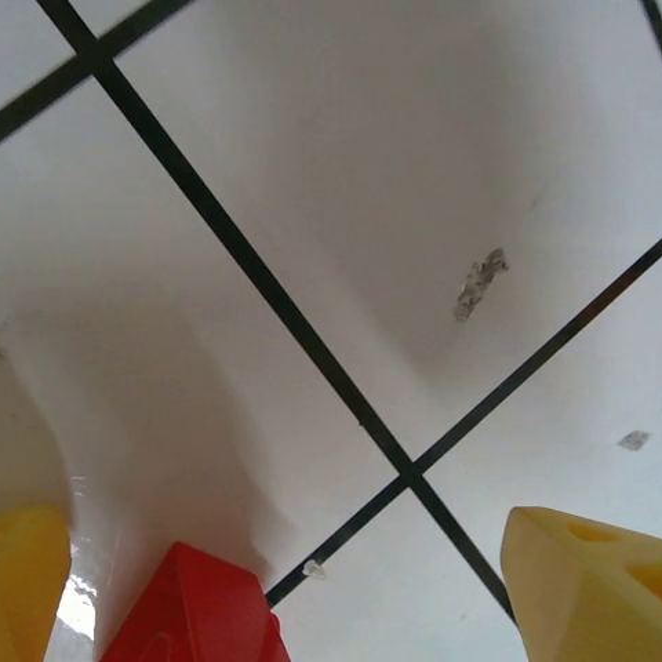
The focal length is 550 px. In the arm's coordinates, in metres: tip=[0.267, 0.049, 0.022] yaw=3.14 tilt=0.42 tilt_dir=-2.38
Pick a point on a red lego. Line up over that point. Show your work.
Red lego: pixel (189, 607)
Going straight down, the gripper lands at: (260, 492)
Error right in the image ≈ -0.017 m
Error up in the image ≈ -0.011 m
Image right, in the arm's axes = (cos(yaw), sin(yaw)) = (cos(3.14), sin(3.14)) = (-1.000, 0.002)
Image up, in the arm's axes = (-sin(yaw), cos(yaw)) = (-0.002, -1.000)
Move = error right · image right + error up · image up = -0.017 · (-1.000, 0.002) + (-0.011) · (-0.002, -1.000) = (0.017, 0.011) m
New position = tip + move = (0.267, 0.049) + (0.017, 0.011) = (0.284, 0.060) m
Distance to move = √(0.017² + 0.011²) = 0.02025 m
Lined up before the move (within 0.02 m)? 0.02025 ≥ 0.02, so no
